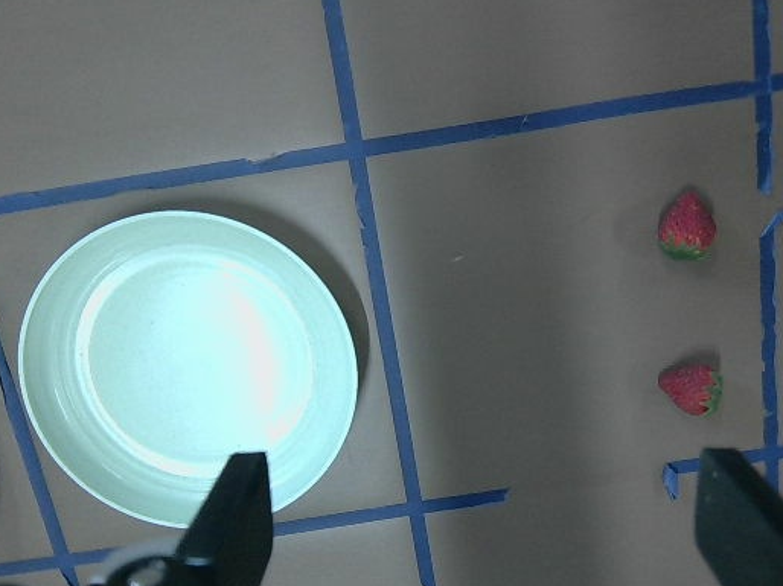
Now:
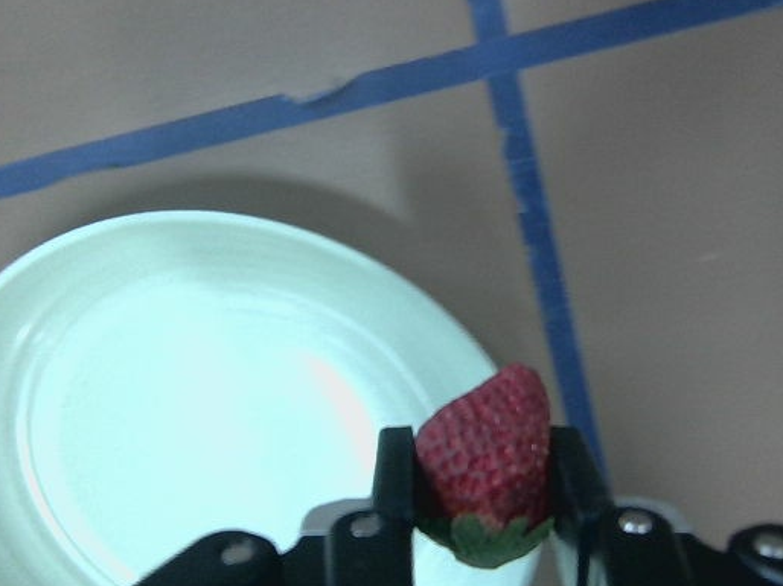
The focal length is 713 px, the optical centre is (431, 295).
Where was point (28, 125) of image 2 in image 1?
[104, 163]
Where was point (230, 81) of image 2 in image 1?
[217, 149]
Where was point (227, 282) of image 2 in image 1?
[205, 254]
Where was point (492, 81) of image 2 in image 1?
[351, 161]
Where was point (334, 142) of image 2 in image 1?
[269, 185]
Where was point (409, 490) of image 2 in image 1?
on the gripper
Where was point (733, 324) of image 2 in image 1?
[475, 296]
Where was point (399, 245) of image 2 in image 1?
[300, 242]
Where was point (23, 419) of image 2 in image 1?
[75, 327]
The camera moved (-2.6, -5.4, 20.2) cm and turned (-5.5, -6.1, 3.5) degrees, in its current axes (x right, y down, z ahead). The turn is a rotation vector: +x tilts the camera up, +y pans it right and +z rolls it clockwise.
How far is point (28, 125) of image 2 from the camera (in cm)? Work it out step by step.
In image 1: (104, 163)
Lens distortion: small
Corrected for the turn = (104, 163) rotated by (5.5, 6.1, -3.5) degrees = (177, 116)
Shift in x = 177 - 28 = 149 px
Pixels from centre = 177 - 431 = -254 px
Depth = (focal length * move right - pixels from centre * move ahead) / shift = (713 * (-2.6) - (-254) * 20.2) / 149 = (-1853.8 - (-5130.8)) / 149 = 3277 / 149 = 22.0 cm
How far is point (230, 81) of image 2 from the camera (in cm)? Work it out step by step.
In image 1: (217, 149)
Lens distortion: small
Corrected for the turn = (217, 149) rotated by (5.5, 6.1, -3.5) degrees = (283, 92)
Shift in x = 283 - 230 = 53 px
Pixels from centre = 283 - 431 = -148 px
Depth = (focal length * move right - pixels from centre * move ahead) / shift = (713 * (-2.6) - (-148) * 20.2) / 53 = (-1853.8 - (-2989.6)) / 53 = 1135.8 / 53 = 21.4 cm
